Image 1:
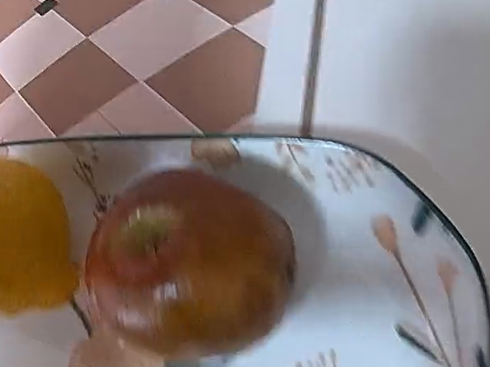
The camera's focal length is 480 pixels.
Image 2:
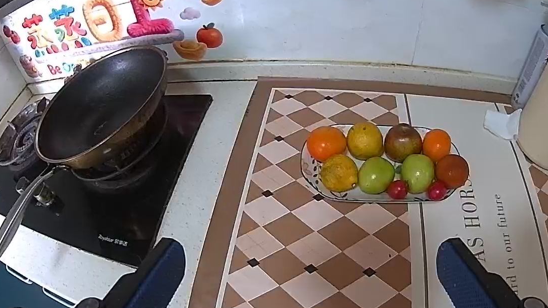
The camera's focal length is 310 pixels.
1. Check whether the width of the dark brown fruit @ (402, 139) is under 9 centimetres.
Yes
